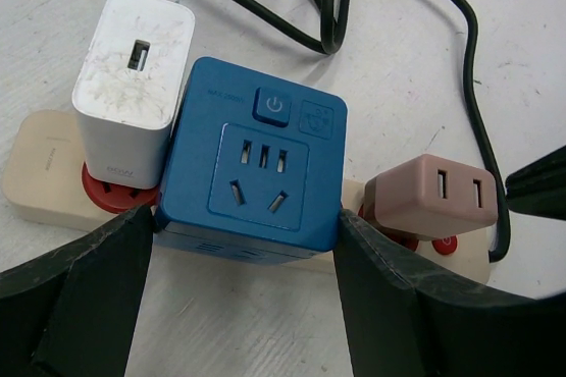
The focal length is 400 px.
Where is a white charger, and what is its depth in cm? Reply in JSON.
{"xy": [129, 84], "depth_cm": 12.9}
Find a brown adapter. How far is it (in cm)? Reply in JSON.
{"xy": [432, 198], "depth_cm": 16.2}
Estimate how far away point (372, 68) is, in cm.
28.5
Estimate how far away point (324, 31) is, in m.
0.220
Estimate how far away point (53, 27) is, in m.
0.222
